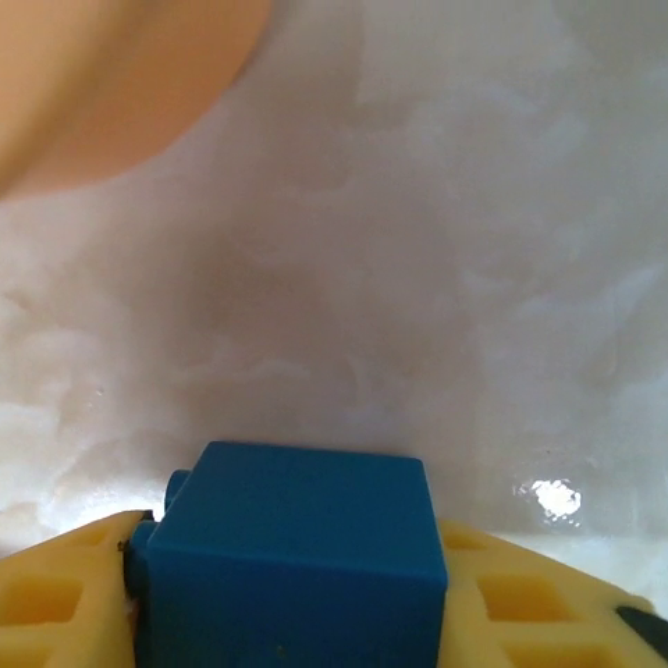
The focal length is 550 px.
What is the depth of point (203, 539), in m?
0.071
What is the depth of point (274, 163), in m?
0.089
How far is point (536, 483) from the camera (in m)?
0.096
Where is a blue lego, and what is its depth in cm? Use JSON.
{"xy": [287, 555], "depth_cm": 6.9}
